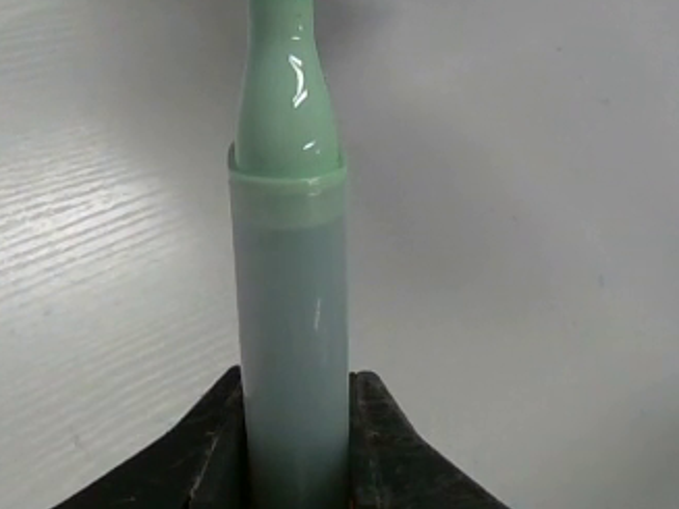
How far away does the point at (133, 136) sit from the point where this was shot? About 36.7cm.
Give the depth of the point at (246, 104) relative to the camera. About 9.6cm.
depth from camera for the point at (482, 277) About 43.2cm.
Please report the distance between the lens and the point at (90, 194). About 34.9cm.
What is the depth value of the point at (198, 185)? About 37.4cm.
